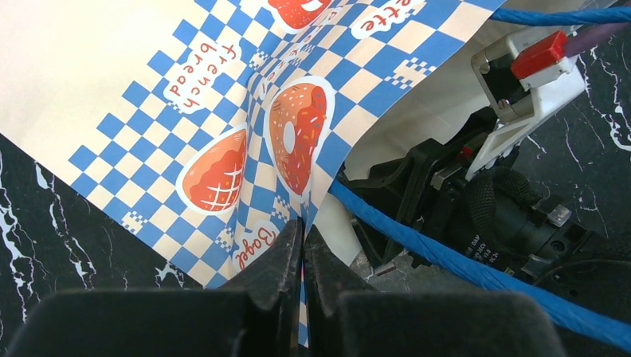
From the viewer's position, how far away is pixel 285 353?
0.209ft

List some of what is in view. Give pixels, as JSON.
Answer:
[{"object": "blue cord handle", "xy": [469, 267]}]

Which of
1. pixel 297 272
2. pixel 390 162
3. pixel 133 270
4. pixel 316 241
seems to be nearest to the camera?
pixel 297 272

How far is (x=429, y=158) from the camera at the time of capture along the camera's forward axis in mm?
189

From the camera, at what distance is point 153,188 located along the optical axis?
33.1 cm

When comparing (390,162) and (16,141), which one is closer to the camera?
(390,162)

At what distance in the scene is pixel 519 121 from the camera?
0.174 metres

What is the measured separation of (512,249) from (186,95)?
29.7 centimetres

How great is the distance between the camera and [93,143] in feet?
1.099

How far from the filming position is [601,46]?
0.334 meters

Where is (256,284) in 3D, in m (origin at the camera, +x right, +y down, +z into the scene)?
(-0.014, 0.024, 0.078)

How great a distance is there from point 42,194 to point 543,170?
50.0 cm

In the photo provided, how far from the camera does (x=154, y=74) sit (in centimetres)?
33.2

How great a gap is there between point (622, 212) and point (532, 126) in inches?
10.07

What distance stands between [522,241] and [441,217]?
4.3cm

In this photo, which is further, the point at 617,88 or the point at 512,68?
the point at 617,88

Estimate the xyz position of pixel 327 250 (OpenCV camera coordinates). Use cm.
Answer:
(0.4, 2.1, 10.1)

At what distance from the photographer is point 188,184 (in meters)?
0.329
